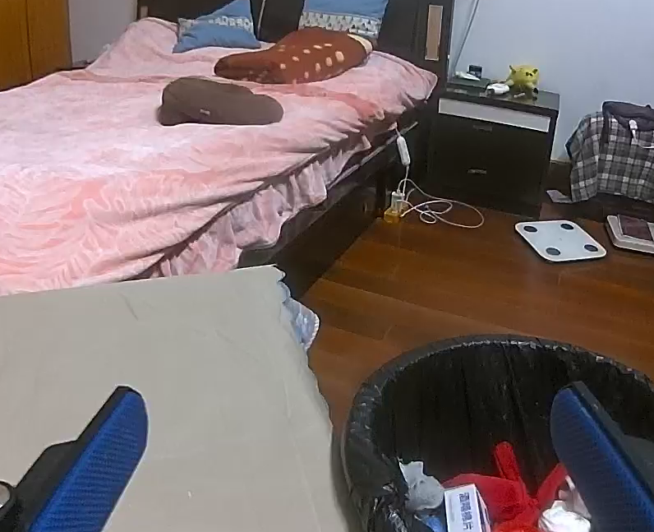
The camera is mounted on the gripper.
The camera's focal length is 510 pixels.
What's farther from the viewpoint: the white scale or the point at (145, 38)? The point at (145, 38).
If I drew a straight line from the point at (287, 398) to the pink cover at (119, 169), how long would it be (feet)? 2.2 ft.
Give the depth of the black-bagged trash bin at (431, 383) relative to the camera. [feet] 1.6 ft.
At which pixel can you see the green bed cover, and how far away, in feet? Green bed cover not found.
